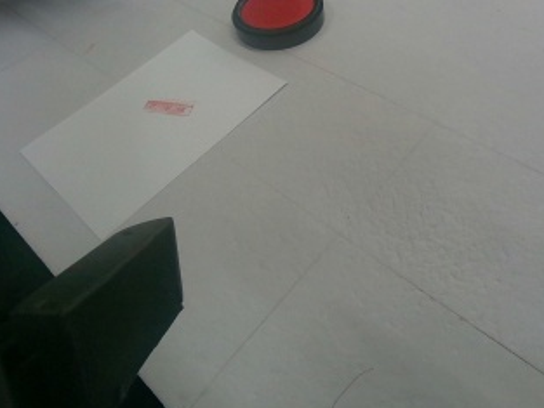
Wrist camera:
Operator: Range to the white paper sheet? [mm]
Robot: 235 millimeters
